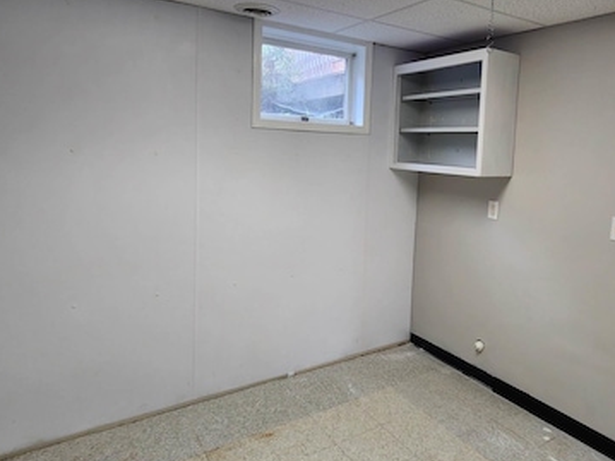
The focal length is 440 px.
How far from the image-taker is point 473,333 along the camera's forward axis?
3023 mm

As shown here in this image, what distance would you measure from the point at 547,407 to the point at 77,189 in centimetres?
285

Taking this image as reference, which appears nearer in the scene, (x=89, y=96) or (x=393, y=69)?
(x=89, y=96)

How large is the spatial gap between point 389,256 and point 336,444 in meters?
1.41

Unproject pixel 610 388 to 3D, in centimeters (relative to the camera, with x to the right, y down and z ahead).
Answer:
(161, 82, 223)

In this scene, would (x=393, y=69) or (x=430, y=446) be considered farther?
(x=393, y=69)

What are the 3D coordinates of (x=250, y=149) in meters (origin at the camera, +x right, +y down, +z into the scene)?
(-0.32, -0.51, 2.72)

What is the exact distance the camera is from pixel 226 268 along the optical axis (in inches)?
110

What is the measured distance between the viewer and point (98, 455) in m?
2.45

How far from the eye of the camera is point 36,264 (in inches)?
91.8

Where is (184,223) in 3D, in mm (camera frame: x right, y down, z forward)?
(-673, -59, 2615)

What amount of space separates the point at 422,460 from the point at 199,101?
223cm

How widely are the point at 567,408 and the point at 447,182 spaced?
1583 mm

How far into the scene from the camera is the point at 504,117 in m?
2.50

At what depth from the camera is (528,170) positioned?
2.52m

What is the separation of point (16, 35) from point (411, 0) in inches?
72.4

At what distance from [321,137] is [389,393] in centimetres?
172

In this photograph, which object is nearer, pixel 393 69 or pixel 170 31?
pixel 170 31

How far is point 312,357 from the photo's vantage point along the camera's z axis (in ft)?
10.6

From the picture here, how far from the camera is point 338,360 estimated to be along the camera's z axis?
3326 millimetres

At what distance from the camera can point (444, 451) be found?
235 cm
